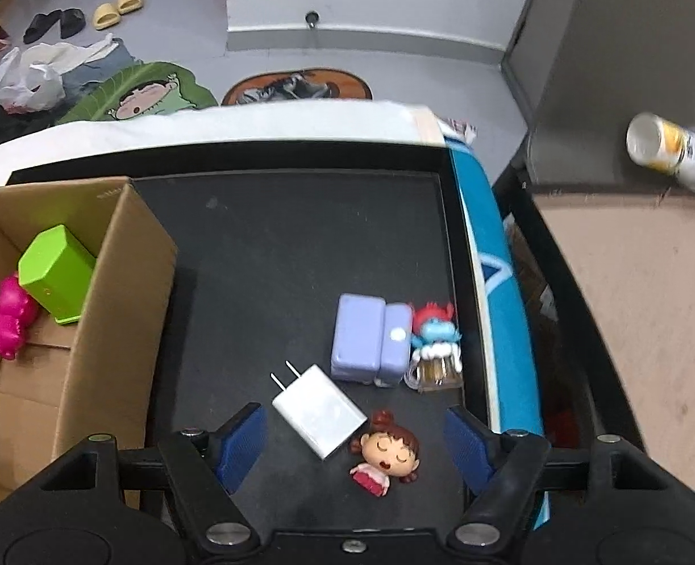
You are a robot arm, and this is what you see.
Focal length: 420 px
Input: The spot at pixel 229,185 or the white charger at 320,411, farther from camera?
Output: spot at pixel 229,185
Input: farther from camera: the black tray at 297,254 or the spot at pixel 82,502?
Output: black tray at 297,254
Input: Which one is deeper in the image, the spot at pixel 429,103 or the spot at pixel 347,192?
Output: spot at pixel 429,103
